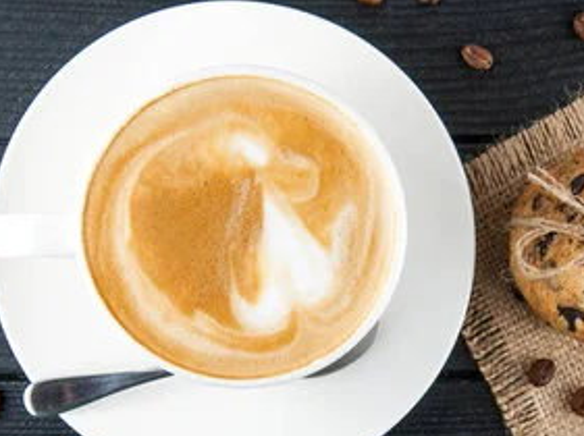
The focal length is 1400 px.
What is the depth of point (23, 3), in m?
0.500
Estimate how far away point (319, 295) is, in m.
0.407
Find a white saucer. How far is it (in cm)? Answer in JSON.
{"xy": [194, 407], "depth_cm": 43.8}
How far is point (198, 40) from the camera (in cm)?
42.6
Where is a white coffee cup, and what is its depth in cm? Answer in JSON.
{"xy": [71, 233], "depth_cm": 39.7}
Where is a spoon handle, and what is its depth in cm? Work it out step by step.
Position in the image: (80, 391)
Endpoints: (23, 403), (167, 372)
Size in the image = √((167 - 23)² + (403 - 372)²) = 147 px
Actual size ≈ 4.5 cm
Distance = focal length · actual size / size in the image = 1400 · 4.5 / 147 = 42.9 cm
